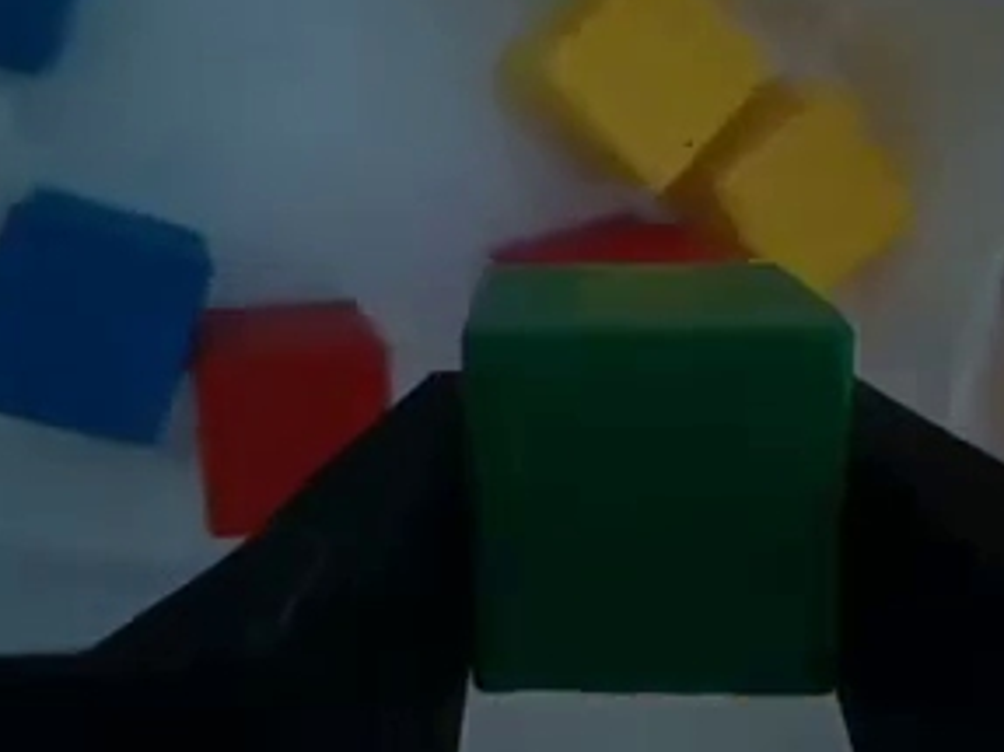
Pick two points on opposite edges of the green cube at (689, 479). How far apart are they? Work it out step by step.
Actual size ≈ 2.7 cm
Edge pixels: (474, 479), (841, 479)
Apparent size = 841 - 474 = 367 px
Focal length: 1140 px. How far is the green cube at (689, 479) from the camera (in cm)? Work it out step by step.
Depth = focal length * actual size / apparent size = 1140 * 2.7 / 367 = 8.4 cm
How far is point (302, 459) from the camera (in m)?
0.170
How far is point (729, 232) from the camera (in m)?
0.194
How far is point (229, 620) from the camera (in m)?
0.061
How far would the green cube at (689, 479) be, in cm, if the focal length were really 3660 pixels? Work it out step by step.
Depth = focal length * actual size / apparent size = 3660 * 2.7 / 367 = 26.9 cm
